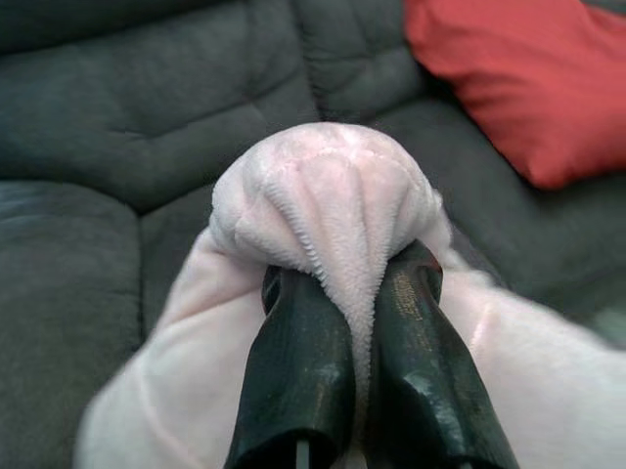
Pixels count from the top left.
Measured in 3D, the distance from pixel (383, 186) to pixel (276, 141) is 27mm.
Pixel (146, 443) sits 107mm from the camera.
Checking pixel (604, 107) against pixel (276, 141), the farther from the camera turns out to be pixel (604, 107).
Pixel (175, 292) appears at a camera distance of 124mm.
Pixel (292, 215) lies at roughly 71mm from the camera.
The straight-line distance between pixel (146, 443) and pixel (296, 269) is 75mm.
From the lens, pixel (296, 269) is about 72mm away.
